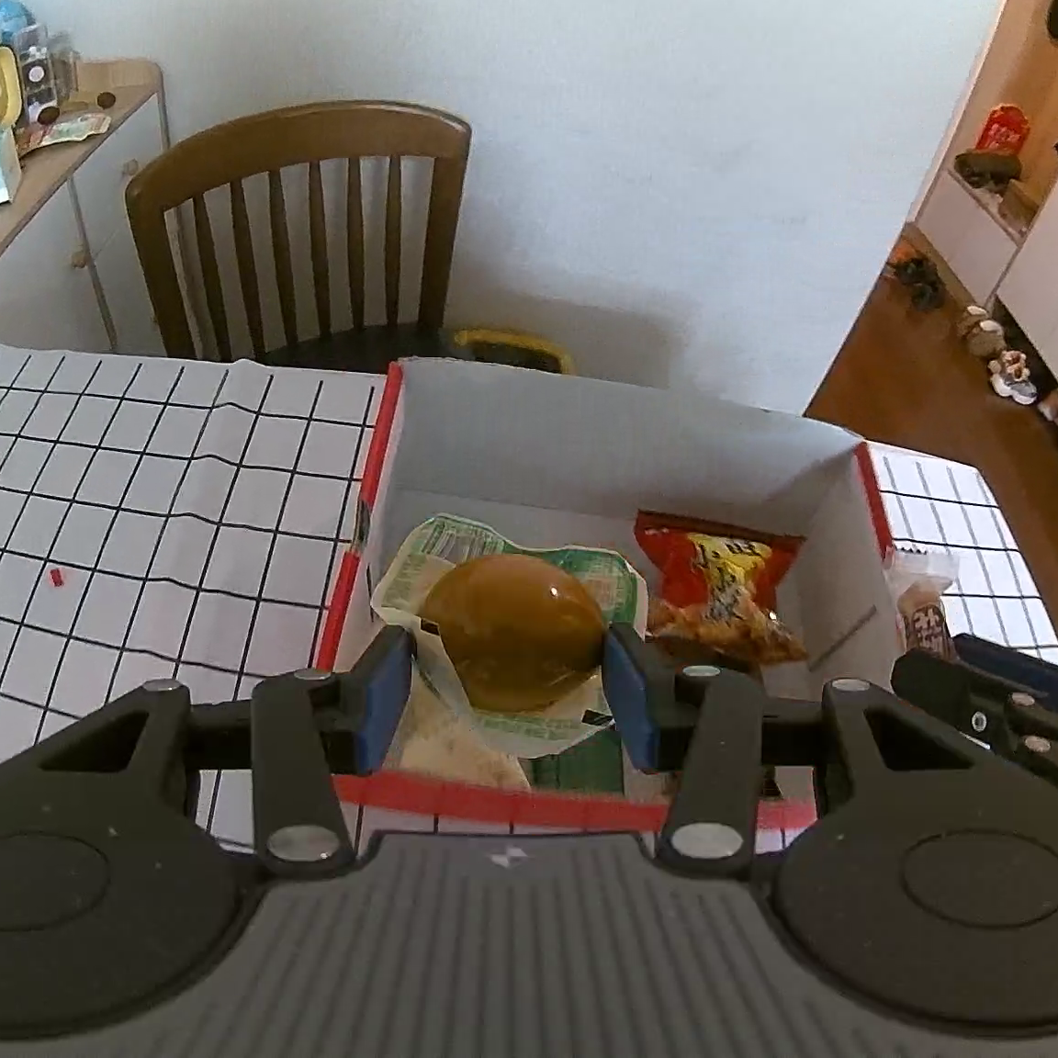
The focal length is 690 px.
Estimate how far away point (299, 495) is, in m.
0.43
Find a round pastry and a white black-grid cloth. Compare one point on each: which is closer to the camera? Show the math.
Round pastry: pixel (521, 628), depth ≈ 14.2 cm
White black-grid cloth: pixel (16, 537), depth ≈ 37.1 cm
Comparison: 14.2 < 37.1
Closer to the camera: round pastry
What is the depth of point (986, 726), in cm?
13.4
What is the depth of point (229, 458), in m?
0.44
